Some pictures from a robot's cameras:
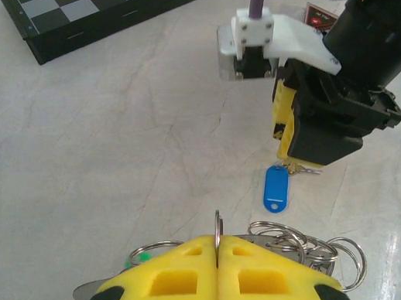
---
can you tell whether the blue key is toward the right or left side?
Right

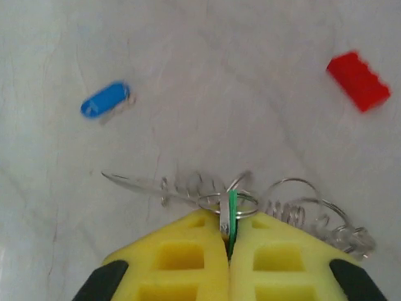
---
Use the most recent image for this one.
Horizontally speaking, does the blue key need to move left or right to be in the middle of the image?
Right

